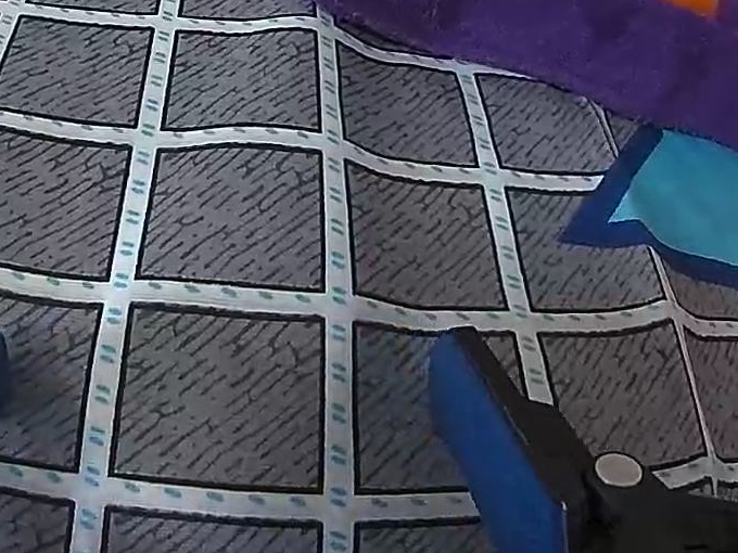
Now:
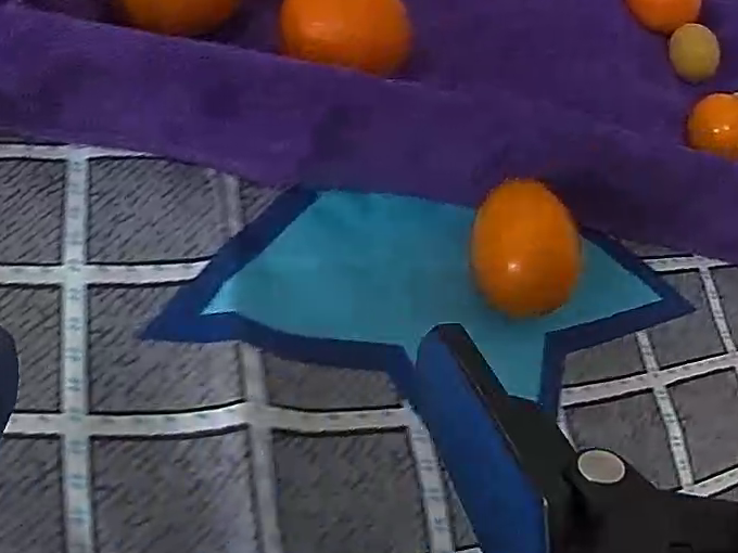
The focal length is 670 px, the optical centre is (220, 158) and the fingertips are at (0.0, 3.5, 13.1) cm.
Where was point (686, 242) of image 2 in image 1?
out of view
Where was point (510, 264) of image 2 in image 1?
out of view
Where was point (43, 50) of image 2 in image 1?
out of view
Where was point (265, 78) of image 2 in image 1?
[650, 12]
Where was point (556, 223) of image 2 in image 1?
out of view
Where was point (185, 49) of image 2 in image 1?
out of view
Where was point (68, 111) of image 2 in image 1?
[467, 21]
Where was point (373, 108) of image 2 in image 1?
[724, 54]
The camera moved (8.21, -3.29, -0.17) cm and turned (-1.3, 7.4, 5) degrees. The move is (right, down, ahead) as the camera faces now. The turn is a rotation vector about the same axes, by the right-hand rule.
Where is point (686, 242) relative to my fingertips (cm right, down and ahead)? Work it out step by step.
In image 1: out of view, so can't triangulate
Depth by eye ≈ 19.1 cm
Right of the camera ≈ 16.3 cm
Down from the camera ≈ 2.9 cm
Offset = (right, down, depth) - fingertips = (16.3, 2.9, 19.1) - (0.0, 3.5, 13.1) = (16.3, -0.6, 6.0) cm
Between the fingers? no
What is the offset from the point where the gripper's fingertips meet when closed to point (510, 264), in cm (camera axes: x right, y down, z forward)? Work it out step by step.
In image 1: out of view, so can't triangulate
Depth by eye ≈ 16.1 cm
Right of the camera ≈ 7.5 cm
Down from the camera ≈ 2.7 cm
Offset = (right, down, depth) - fingertips = (7.5, 2.7, 16.1) - (0.0, 3.5, 13.1) = (7.5, -0.8, 3.0) cm
Between the fingers? no
